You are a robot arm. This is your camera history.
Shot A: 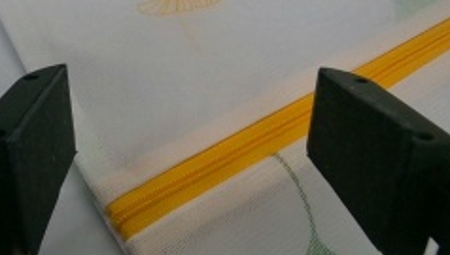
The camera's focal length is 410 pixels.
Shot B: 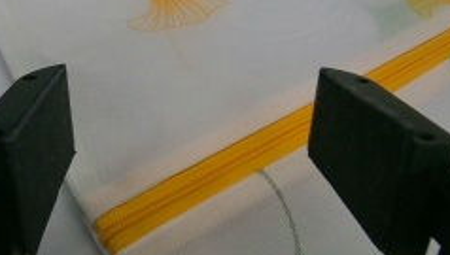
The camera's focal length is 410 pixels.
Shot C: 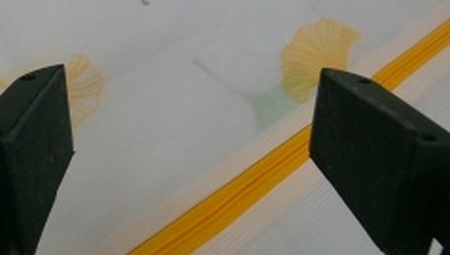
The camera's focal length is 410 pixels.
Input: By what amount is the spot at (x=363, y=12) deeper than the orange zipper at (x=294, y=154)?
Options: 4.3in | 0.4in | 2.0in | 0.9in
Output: 2.0in
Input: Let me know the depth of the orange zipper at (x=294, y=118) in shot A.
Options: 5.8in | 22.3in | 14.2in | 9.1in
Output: 5.8in
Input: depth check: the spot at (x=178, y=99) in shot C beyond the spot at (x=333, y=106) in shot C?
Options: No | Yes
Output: Yes
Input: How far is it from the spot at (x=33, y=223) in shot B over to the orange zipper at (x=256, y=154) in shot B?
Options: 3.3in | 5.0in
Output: 3.3in
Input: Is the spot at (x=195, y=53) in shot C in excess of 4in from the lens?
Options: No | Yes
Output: Yes
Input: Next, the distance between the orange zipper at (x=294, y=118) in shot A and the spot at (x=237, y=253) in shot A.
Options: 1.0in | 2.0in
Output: 2.0in
